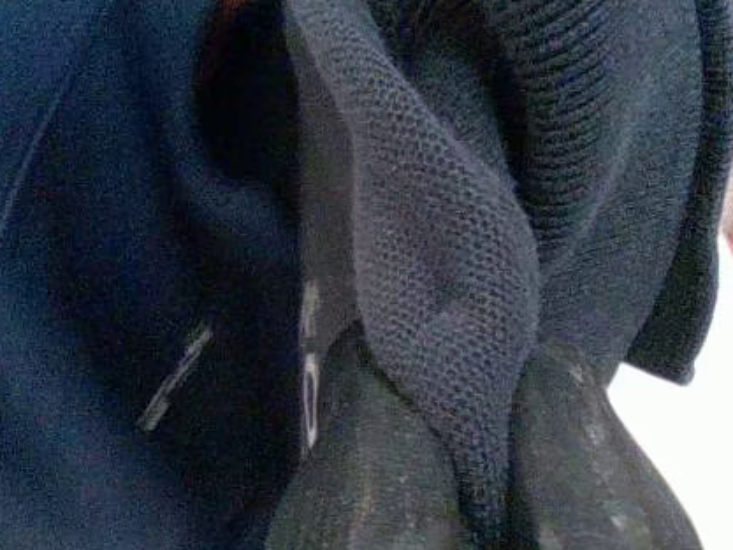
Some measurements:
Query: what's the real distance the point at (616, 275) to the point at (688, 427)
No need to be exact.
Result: 78 centimeters
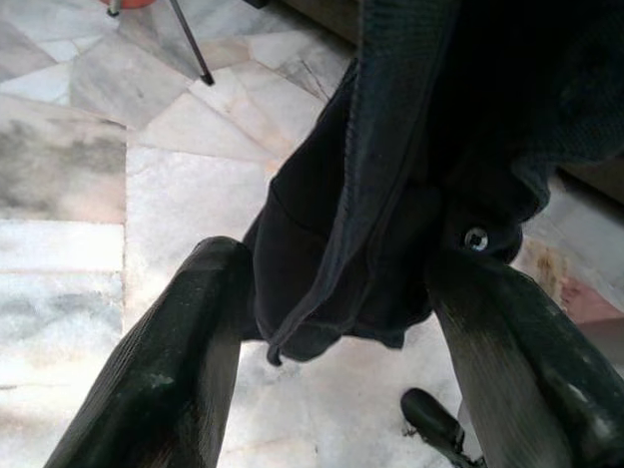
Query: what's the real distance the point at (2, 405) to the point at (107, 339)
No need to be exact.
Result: 17 centimeters
